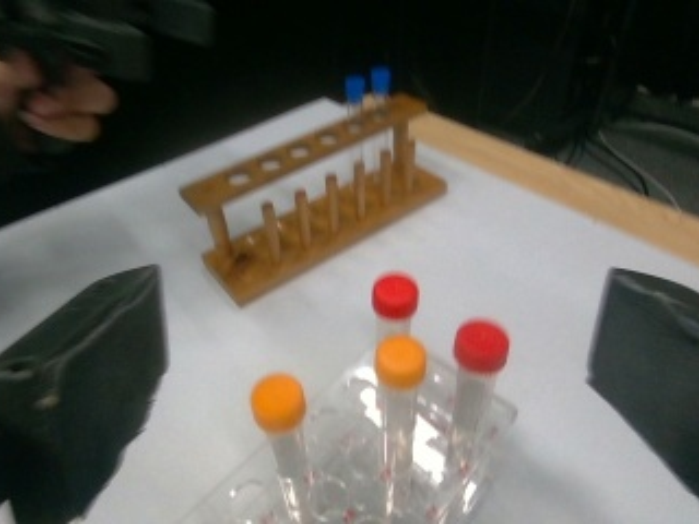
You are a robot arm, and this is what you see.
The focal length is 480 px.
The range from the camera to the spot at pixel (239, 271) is 393 mm.
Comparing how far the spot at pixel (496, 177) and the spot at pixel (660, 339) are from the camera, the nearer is the spot at pixel (660, 339).
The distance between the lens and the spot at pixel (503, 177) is 538 mm.
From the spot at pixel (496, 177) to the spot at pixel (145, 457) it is 413 mm.
